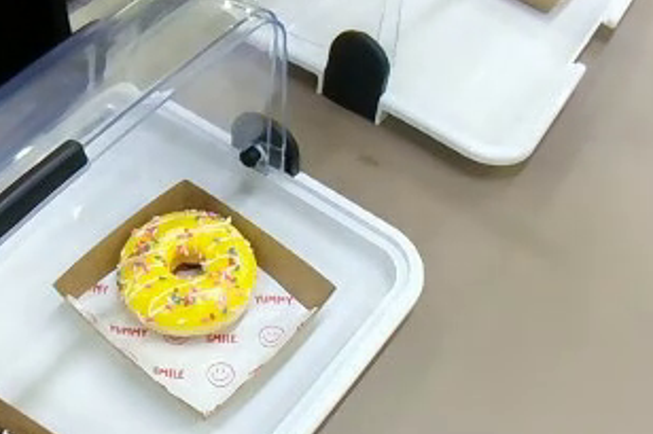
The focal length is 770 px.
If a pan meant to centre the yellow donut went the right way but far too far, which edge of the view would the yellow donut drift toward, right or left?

right

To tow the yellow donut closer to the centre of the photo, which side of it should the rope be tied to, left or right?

right

